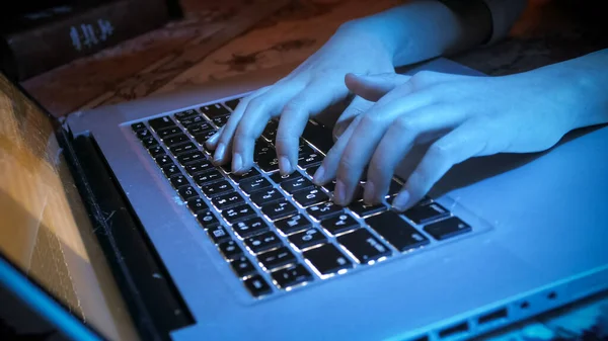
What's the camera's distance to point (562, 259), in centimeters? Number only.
52.3
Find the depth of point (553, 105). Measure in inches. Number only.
25.2
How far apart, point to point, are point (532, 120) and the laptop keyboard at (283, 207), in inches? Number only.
7.0
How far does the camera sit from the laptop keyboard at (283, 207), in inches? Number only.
24.3
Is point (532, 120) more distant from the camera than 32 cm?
Yes.
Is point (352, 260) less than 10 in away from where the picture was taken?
No.
